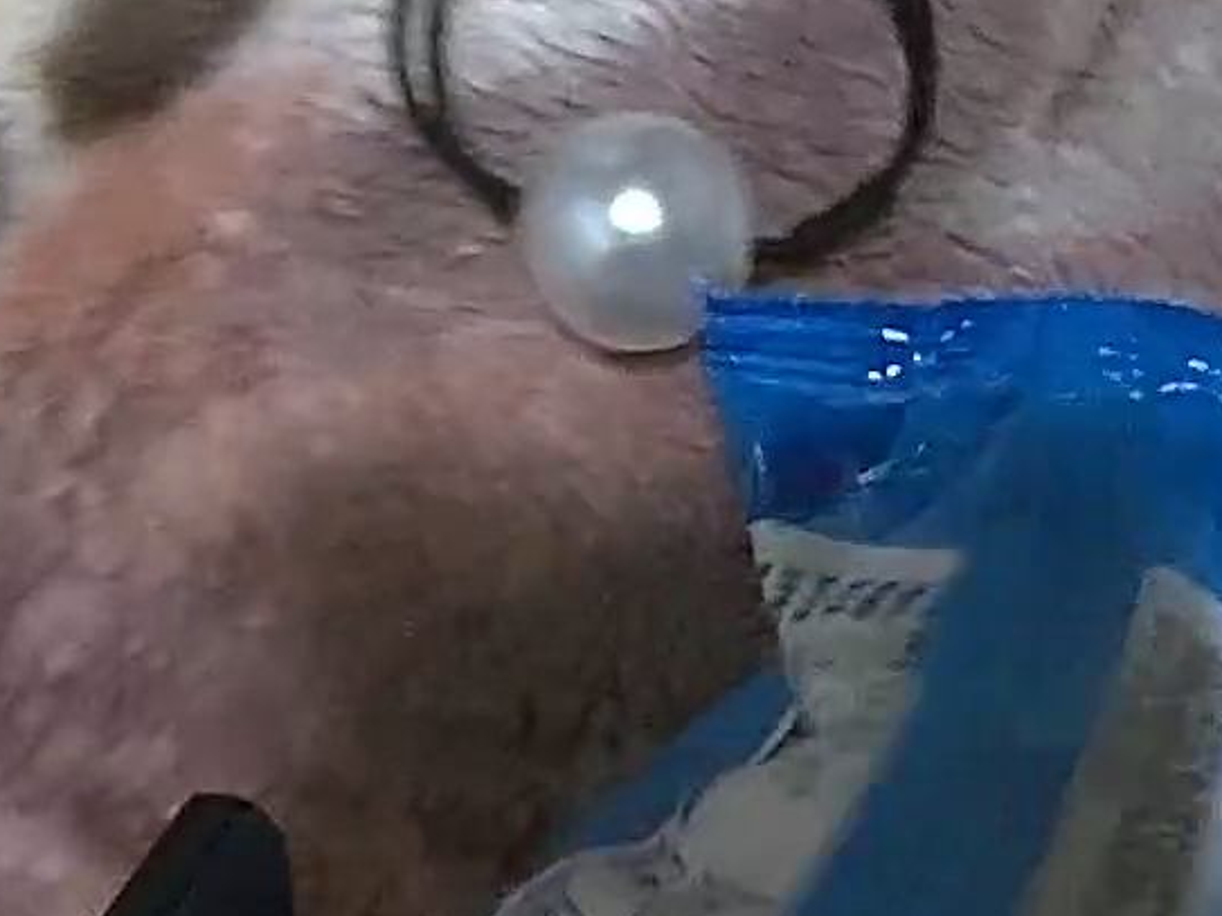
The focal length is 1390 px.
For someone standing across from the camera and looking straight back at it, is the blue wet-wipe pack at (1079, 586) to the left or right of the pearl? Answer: left
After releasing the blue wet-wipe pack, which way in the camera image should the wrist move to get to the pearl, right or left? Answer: left
